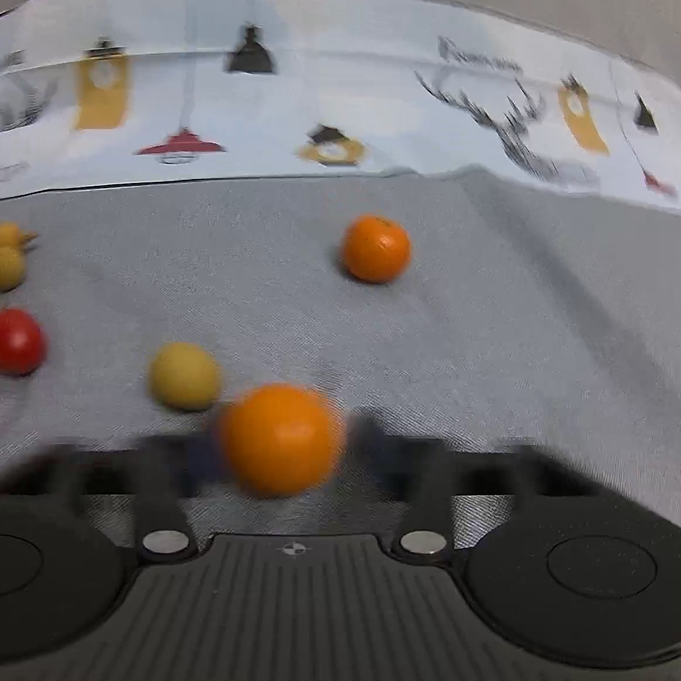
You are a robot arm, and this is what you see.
Query: Would turning the camera left reduce the error in centring the red tomato at <15, 339>?
Result: Yes.
Query: If the image is turned a quarter turn clockwise, does the red tomato at <15, 339> end up lower or higher than the orange at <376, 246>?
Result: Higher.
